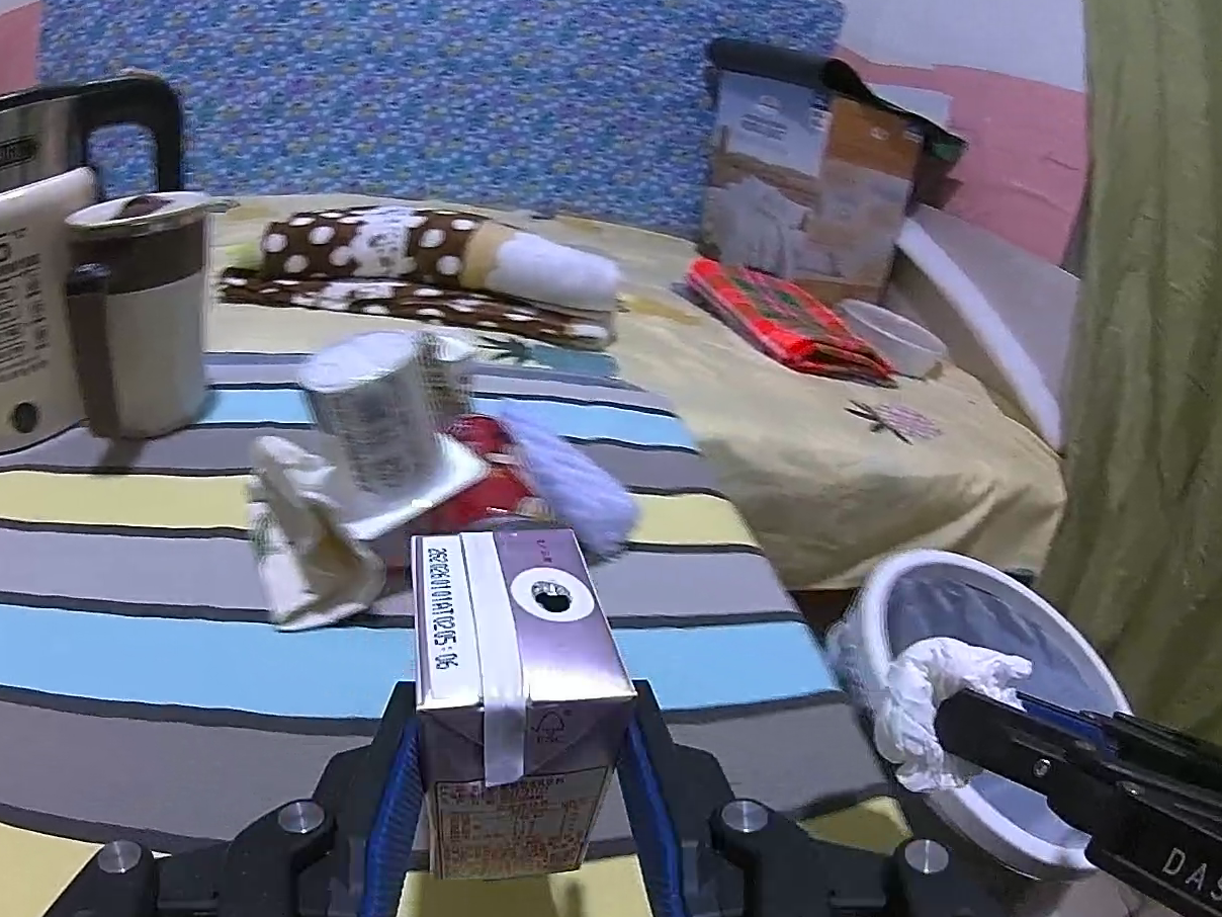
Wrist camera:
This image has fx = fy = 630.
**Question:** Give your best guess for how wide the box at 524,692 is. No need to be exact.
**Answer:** 4 cm

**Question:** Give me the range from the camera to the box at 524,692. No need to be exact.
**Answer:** 10 cm

